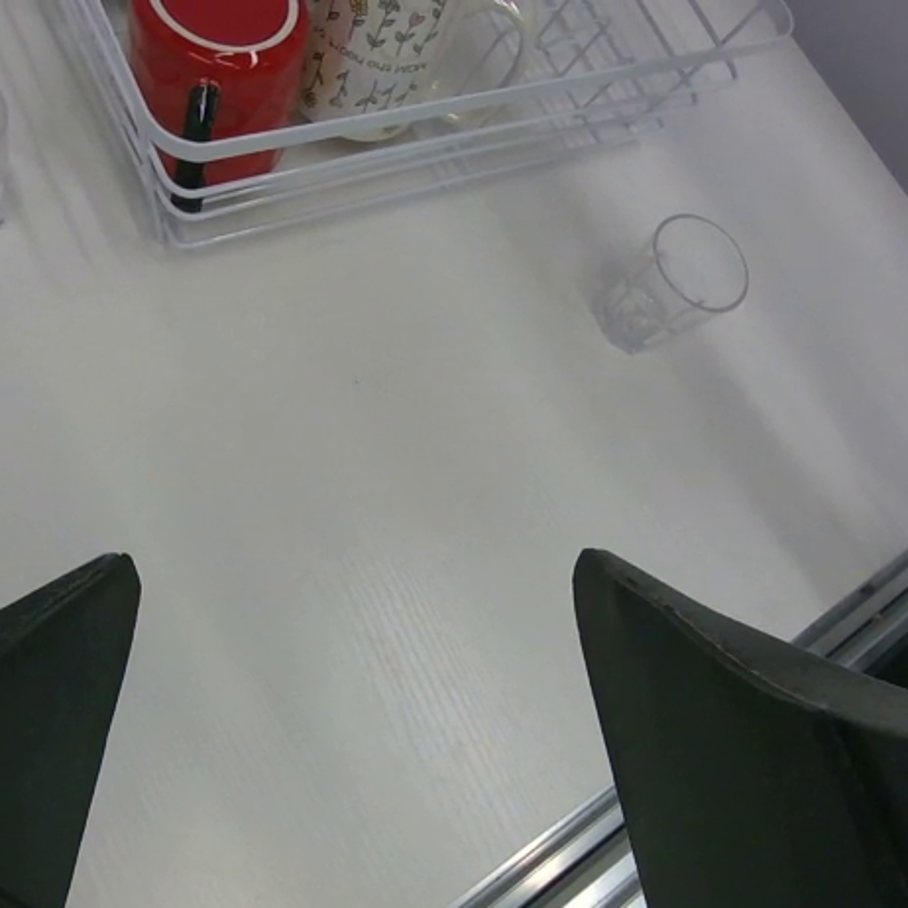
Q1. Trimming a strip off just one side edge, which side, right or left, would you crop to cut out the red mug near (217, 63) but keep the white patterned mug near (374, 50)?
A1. Left

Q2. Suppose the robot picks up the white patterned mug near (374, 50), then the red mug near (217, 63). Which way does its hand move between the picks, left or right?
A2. Left

